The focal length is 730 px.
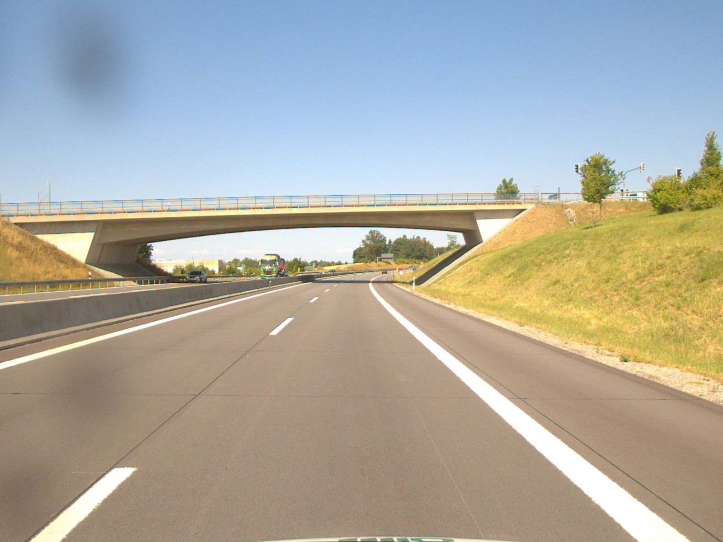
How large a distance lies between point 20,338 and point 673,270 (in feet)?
68.5

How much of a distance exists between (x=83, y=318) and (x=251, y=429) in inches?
485

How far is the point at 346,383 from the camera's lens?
9892mm

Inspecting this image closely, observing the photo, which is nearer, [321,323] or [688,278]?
[321,323]

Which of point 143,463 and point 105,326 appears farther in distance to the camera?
point 105,326

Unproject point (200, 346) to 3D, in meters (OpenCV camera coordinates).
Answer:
(-3.18, 1.42, 14.40)

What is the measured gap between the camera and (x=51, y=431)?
6697mm

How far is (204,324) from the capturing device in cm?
2018

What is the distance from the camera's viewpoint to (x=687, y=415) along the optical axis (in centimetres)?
798

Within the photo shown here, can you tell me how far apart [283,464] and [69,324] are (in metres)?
12.8

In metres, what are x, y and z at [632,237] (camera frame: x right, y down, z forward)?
(13.48, -1.60, 36.38)

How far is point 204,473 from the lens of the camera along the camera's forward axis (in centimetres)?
556

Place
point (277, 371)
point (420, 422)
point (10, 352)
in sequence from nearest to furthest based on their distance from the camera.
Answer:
point (420, 422)
point (277, 371)
point (10, 352)

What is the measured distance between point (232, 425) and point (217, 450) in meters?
1.06

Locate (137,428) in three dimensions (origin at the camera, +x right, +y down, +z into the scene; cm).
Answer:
(-213, 143, 693)

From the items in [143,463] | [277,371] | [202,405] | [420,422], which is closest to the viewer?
[143,463]

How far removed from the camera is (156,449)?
6.09 m

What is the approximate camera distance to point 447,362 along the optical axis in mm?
12190

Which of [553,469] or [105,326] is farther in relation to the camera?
[105,326]

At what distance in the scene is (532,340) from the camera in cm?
1638

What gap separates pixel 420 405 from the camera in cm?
830

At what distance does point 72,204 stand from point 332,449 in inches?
2865

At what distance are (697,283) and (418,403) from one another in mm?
17011
